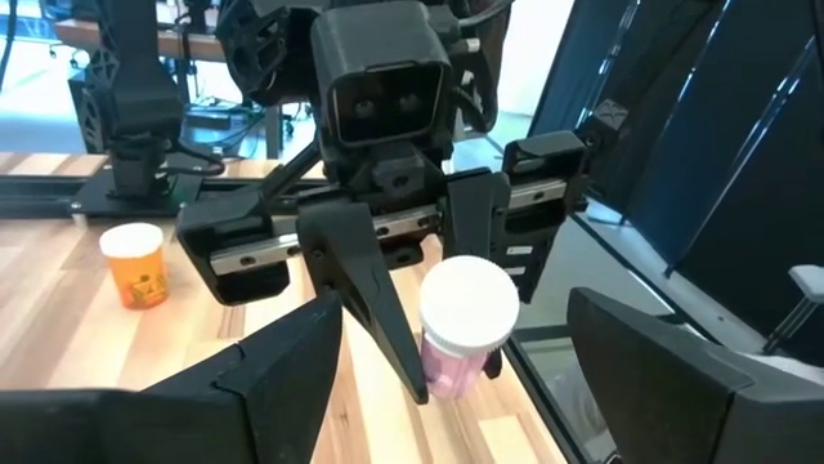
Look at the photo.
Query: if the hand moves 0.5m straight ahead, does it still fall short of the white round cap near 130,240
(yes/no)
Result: No.
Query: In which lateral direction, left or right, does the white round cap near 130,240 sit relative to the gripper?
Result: left
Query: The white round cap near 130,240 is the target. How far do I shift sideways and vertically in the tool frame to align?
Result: Left 0.259m, down 0.071m.
